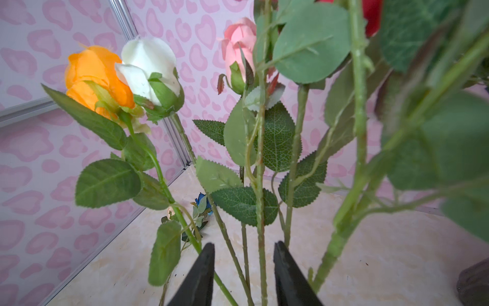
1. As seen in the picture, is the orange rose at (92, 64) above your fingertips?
Yes.
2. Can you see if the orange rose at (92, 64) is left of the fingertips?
yes
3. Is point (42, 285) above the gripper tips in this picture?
No.
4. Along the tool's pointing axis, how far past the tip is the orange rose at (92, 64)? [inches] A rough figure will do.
Approximately 4 inches.
